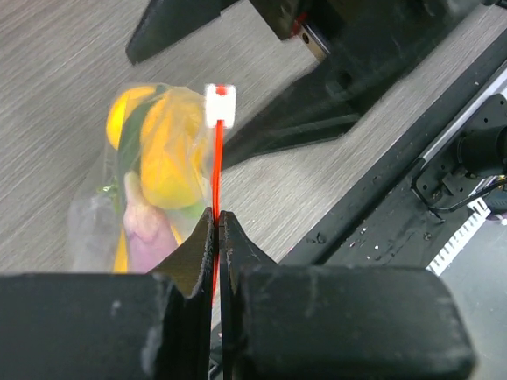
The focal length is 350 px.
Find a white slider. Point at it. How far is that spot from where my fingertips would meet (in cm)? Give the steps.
Where the fingertips would meet: at (219, 213), depth ≈ 14.9 cm
White slider: at (220, 95), depth ≈ 12.5 cm
Forward = object depth − fingertip depth = 12.5 − 14.9 = -2.4 cm
Right of the fingertips ≈ 0.1 cm
Down from the fingertips ≈ -4.6 cm
Total distance = √(forward² + right² + down²) = √((-2.4)² + 0.1² + (-4.6)²) = 5.2 cm
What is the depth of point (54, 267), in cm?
36.0
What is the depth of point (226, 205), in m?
0.402
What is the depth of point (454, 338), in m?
0.030
